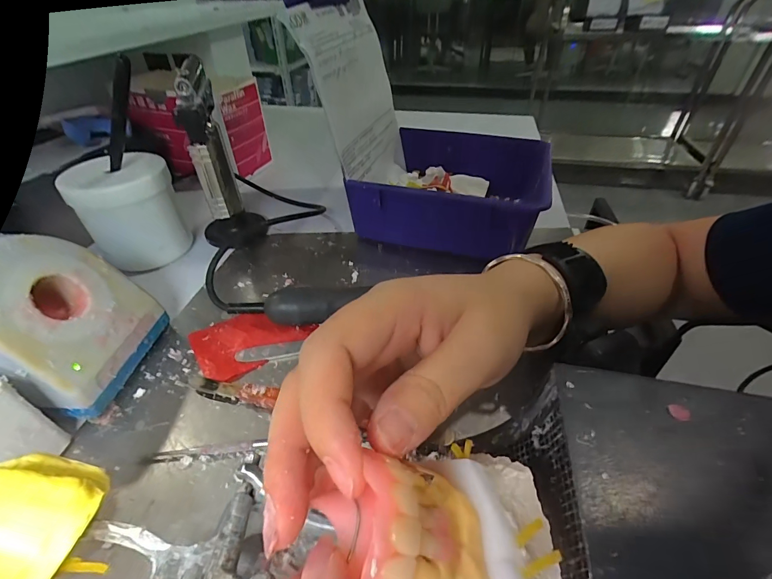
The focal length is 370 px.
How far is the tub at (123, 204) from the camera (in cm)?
32.6
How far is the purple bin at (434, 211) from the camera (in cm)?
37.9
